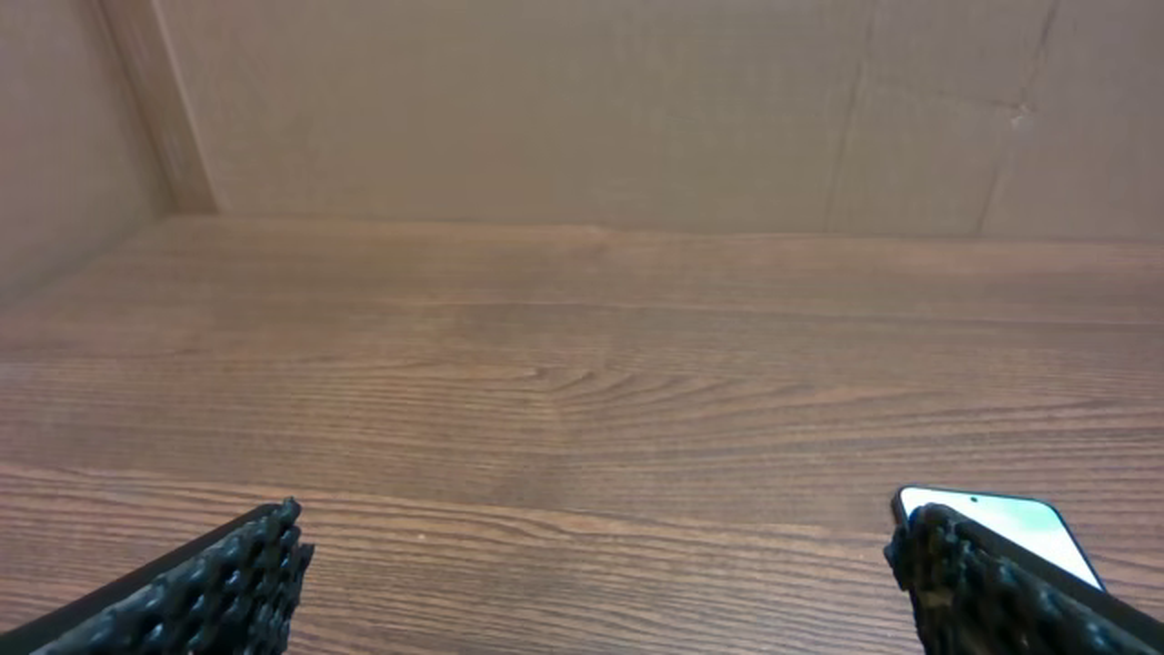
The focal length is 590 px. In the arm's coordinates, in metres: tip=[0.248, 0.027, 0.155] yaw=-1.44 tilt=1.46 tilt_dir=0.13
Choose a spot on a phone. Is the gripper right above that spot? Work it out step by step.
Phone: at (1021, 519)
Going straight down, the gripper lands: below the picture
Gap right in the picture: about 0.215 m
Gap up in the picture: about 0.129 m
Picture right, in the arm's axes = (cos(yaw), sin(yaw)) = (cos(-1.44), sin(-1.44)) = (0.130, -0.991)
Picture up, in the arm's axes = (-sin(yaw), cos(yaw)) = (0.991, 0.130)
Move = gap right * picture right + gap up * picture up = 0.215 * (0.130, -0.991) + 0.129 * (0.991, 0.130) = (0.156, -0.196) m
Target = tip + move = (0.248, 0.027) + (0.156, -0.196) = (0.404, -0.169) m
Distance to move = sqrt(0.156^2 + (-0.196)^2) = 0.251 m
Lined up (within 0.02 m)? 0.251 >= 0.02, so no
